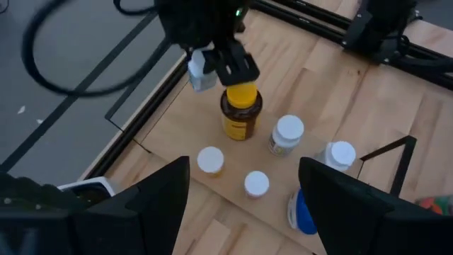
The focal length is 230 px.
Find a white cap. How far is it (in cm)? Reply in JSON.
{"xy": [209, 159], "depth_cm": 38.6}
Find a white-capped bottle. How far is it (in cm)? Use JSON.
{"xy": [337, 156], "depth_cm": 36.4}
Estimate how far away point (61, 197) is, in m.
0.277
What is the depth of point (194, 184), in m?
0.483
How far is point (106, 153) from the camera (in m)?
0.498
